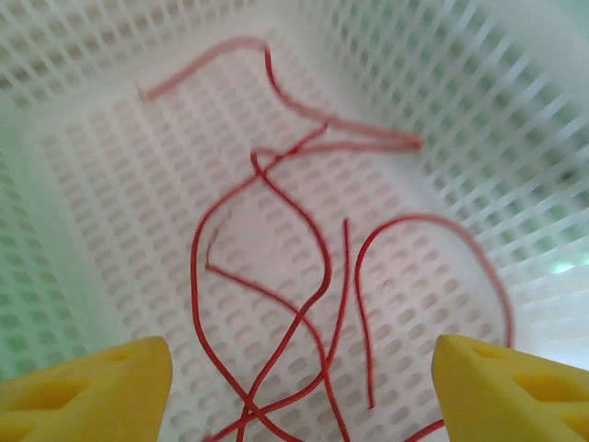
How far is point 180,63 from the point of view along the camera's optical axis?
23.1 cm

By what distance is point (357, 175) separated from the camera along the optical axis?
21.4 centimetres

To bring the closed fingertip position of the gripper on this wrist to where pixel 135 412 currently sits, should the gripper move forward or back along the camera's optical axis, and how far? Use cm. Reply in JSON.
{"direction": "back", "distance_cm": 1.7}

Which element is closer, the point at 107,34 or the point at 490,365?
the point at 490,365

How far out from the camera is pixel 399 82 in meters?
0.191

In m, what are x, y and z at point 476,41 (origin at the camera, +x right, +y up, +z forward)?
(0.074, 0.073, 0.146)

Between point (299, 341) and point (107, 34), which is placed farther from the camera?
point (107, 34)

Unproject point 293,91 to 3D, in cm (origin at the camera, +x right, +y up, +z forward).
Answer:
(-0.1, 8.1, 22.8)

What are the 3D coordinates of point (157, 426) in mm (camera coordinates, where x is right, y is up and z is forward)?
(-34, -50, 88)

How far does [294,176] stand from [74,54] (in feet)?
0.491

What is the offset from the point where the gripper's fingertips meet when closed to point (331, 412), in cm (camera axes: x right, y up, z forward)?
(1.7, -6.1, 8.6)

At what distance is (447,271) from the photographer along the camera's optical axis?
0.200m

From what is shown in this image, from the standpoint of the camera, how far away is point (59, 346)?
163 millimetres

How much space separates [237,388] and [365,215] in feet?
0.373

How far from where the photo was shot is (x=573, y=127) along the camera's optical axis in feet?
0.428

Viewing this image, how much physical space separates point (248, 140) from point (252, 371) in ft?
0.427

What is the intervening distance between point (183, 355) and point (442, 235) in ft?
0.506

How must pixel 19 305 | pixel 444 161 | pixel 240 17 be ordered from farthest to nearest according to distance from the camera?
pixel 240 17 → pixel 444 161 → pixel 19 305

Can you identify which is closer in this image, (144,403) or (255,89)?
(144,403)

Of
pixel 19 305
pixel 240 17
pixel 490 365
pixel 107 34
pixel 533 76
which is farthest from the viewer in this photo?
pixel 240 17

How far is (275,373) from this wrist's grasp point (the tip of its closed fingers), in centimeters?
10.0

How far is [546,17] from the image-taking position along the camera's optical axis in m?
0.126

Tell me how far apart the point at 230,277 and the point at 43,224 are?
105 mm

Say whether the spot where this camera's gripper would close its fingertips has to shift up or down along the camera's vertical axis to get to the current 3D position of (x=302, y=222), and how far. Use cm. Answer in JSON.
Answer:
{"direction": "up", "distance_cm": 3.4}

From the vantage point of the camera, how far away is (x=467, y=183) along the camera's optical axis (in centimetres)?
18.5

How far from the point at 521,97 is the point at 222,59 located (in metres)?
0.174

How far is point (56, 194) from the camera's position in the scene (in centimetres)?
20.6
